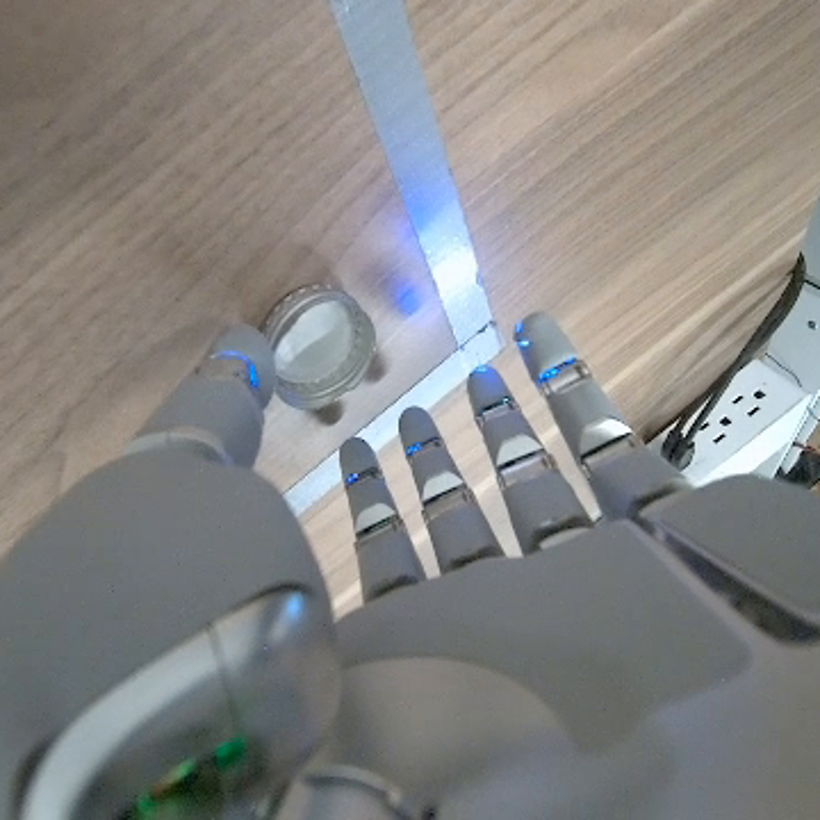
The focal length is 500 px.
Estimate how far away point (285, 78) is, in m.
0.127
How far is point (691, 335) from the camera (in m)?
0.316
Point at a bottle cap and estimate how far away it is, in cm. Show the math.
Position in the image: (322, 342)
Edges: (310, 285), (332, 402)
Size in the image = √((332 - 310)² + (402 - 285)²) = 119 px
Physical size ≈ 4.0 cm
Distance from the camera = focal length × physical size / size in the image = 500 × 4.0 / 119 = 16.8 cm
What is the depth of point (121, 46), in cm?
10.9
